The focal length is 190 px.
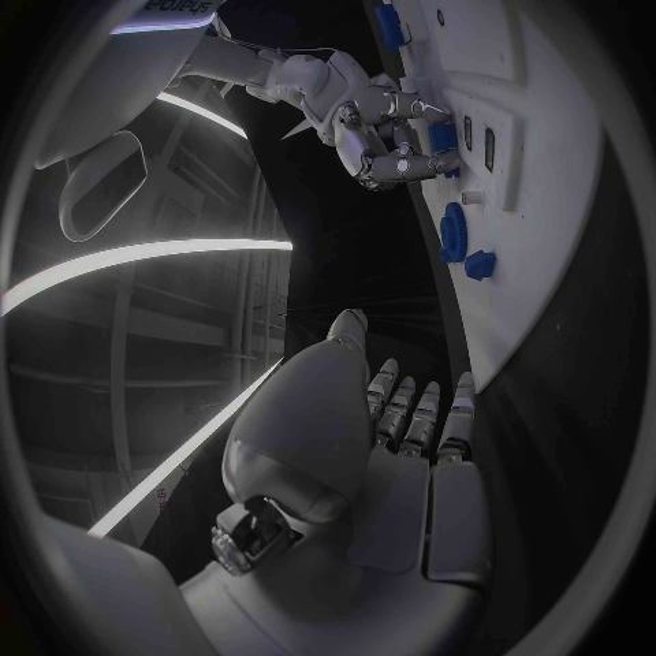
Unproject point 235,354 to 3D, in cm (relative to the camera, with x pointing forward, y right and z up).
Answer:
(209.0, -116.6, -23.8)

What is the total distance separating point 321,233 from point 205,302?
171.9 centimetres

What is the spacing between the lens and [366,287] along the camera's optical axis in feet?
4.083

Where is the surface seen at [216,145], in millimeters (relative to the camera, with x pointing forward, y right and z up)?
(2126, -1872, 2414)

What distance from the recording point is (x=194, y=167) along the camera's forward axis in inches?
74.71

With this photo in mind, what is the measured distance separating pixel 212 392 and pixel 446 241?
9.053ft

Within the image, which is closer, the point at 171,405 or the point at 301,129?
the point at 301,129

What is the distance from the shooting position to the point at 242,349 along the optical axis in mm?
2220

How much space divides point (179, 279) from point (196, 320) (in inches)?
18.41

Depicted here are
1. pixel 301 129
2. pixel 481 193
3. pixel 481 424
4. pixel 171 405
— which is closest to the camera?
pixel 481 193

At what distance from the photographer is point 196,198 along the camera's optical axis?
196.3 centimetres

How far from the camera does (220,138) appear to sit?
2159 millimetres

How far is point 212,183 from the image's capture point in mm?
2240

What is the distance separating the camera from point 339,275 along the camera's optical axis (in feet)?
4.520

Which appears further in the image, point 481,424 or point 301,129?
point 301,129

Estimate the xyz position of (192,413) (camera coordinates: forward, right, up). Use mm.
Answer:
(1948, -1826, -874)

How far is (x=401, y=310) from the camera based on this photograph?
1.055 meters

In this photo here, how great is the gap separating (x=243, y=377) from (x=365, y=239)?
1932mm

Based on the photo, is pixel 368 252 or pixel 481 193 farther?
pixel 368 252

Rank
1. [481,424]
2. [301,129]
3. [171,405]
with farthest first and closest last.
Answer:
[171,405] → [301,129] → [481,424]

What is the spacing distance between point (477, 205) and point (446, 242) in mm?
66

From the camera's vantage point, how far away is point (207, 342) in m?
1.923

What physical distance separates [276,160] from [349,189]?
0.681 meters
